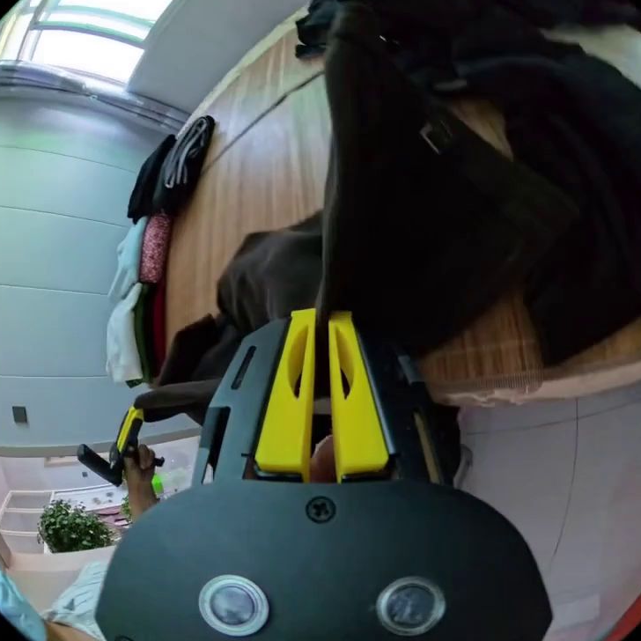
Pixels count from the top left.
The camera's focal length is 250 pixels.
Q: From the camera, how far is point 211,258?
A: 61.0 cm.
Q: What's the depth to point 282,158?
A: 45.8 cm.
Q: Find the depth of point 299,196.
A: 41.1 cm.
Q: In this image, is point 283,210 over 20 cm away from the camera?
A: Yep.
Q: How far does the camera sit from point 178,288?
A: 76.6 cm.
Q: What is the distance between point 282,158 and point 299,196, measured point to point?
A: 13.8 cm.
